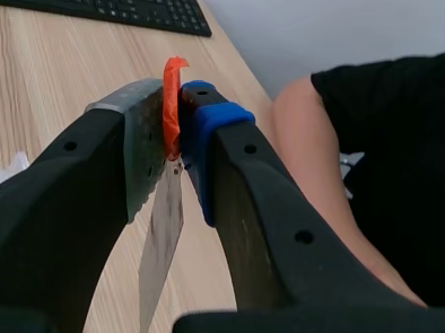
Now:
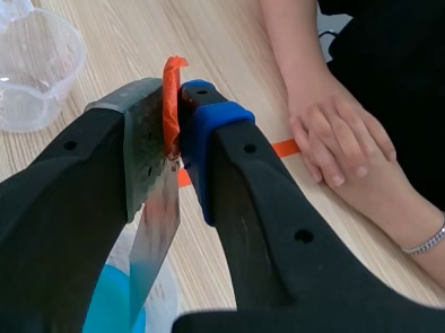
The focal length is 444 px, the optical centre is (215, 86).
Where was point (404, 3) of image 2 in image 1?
[437, 154]
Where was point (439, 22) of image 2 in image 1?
out of view
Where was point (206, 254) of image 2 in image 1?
out of view
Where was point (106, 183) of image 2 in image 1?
on the gripper
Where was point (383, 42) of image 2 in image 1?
[414, 193]
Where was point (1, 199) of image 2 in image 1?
on the gripper
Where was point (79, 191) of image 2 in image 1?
on the gripper
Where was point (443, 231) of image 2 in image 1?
out of view
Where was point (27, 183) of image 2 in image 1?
on the gripper
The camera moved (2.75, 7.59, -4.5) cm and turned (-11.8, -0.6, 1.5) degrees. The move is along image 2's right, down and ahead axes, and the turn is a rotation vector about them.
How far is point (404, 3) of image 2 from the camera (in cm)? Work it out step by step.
Match in image 1: (437, 154)
Lens distortion: small
With the camera's turn undone = (437, 154) rotated by (11.8, 0.6, -1.5) degrees = (441, 56)
Shift in y = 56 - 3 = 53 px
Pixels from centre = 56 - 86 = -30 px
Depth = (focal length * move down - pixels from centre * move ahead) / shift = (444 * 7.59 - (-30) * (-4.5)) / 53 = (3369.96 - 135) / 53 = 3234.96 / 53 = 61.0 cm
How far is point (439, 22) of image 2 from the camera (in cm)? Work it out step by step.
Match in image 1: out of view, so can't triangulate
Estimated depth ~ 57.4 cm
